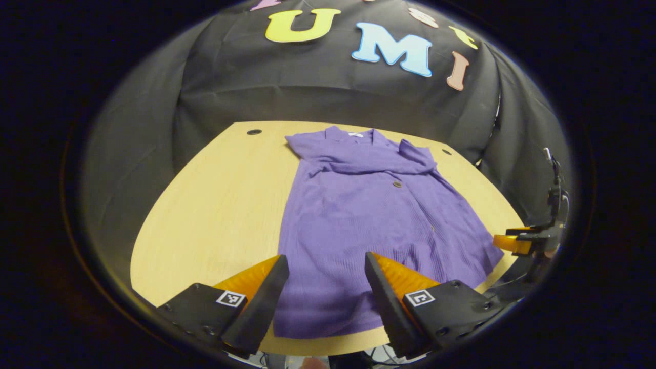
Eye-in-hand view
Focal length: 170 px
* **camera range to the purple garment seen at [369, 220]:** 27.3 centimetres.
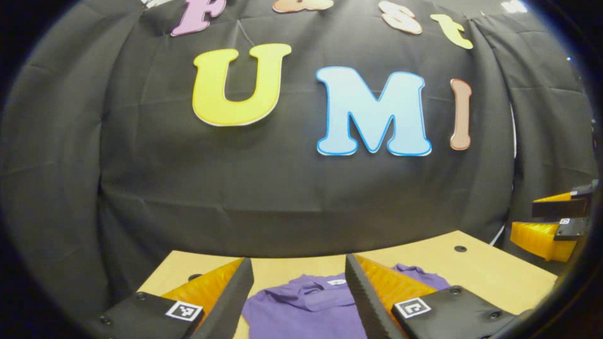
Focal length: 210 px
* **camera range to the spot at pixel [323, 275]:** 50.8 centimetres.
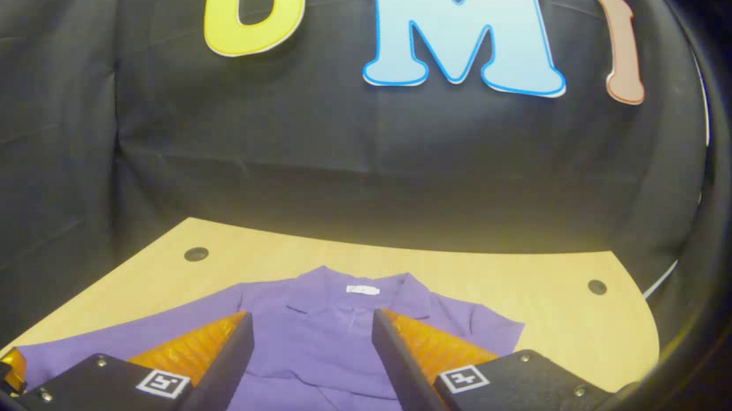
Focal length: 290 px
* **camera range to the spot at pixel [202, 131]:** 55.2 centimetres.
